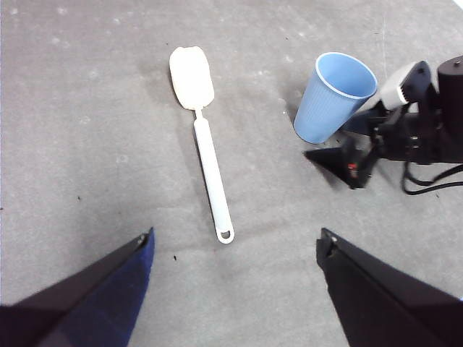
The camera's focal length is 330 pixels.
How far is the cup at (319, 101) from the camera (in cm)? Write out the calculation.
Real span ≈ 12.3 cm
Edge pixels: (294, 127), (360, 61)
Apparent span = √((360 - 294)² + (127 - 61)²) = 93 px
Distance from the camera = focal length · real span / apparent span = 330 · 12.3 / 93 = 43.6 cm
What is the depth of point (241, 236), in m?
0.382
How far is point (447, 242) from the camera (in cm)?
44.7
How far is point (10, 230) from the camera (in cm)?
32.8
